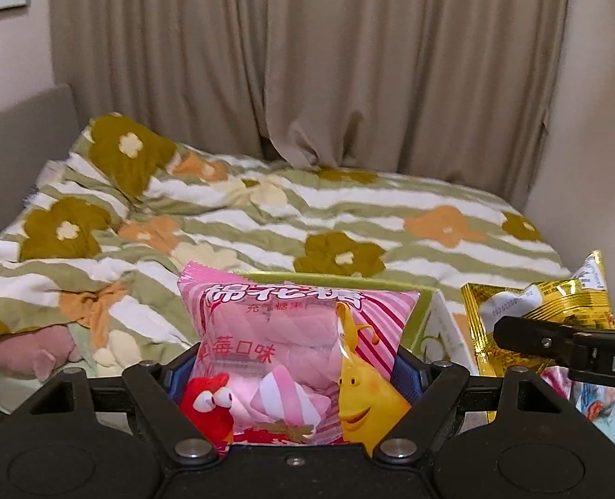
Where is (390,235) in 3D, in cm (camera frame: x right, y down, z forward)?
(24.2, -4.1, 100.3)

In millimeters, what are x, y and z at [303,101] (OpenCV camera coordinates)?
(-11, -563, 1236)

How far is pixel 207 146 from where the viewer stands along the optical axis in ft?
4.587

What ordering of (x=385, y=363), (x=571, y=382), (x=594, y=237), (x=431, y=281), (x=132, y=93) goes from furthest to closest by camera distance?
(x=132, y=93) → (x=594, y=237) → (x=431, y=281) → (x=571, y=382) → (x=385, y=363)

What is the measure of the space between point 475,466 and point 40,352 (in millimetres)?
763

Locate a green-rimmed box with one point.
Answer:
[424,304]

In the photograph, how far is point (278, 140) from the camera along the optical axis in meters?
1.236

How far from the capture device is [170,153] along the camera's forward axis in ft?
3.433

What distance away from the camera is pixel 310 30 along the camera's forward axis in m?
1.065

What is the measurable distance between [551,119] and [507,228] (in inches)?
24.38

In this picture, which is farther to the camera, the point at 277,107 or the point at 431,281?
the point at 277,107

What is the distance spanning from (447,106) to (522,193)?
1.805 ft

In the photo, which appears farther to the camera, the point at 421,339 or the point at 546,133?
the point at 546,133

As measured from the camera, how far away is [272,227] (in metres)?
0.984

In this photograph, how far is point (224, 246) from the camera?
2.881ft

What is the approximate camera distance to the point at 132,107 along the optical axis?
4.061 feet

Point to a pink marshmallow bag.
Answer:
(298,341)

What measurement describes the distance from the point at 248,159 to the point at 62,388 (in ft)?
4.443

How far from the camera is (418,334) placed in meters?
0.411

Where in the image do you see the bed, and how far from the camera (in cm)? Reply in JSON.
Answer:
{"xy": [349, 211], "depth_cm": 109.3}
